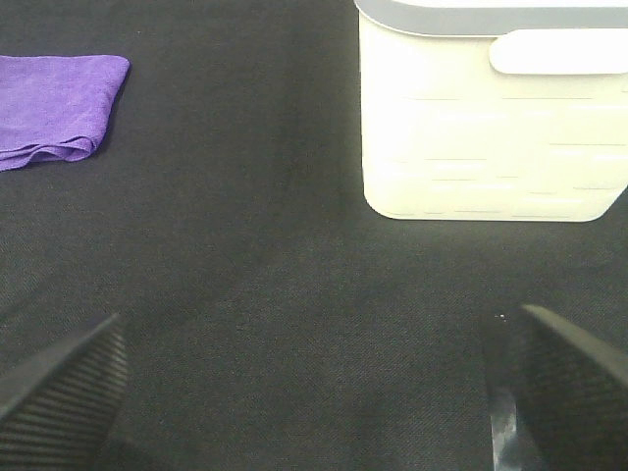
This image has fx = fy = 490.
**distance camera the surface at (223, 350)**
0.363 m

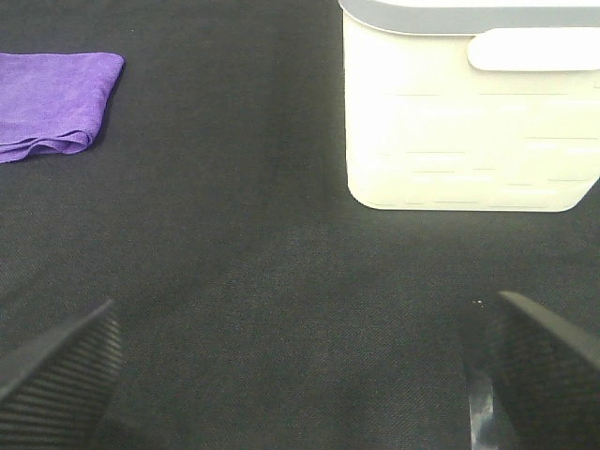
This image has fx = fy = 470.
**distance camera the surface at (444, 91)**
0.309 m

